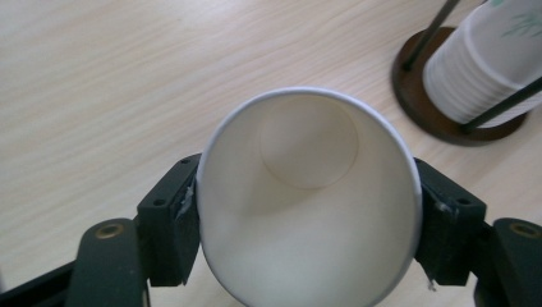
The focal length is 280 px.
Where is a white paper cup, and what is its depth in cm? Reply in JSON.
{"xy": [309, 201], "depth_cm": 12.3}
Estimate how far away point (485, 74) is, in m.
0.167
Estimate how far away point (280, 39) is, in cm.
23.8
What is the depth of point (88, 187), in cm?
18.6
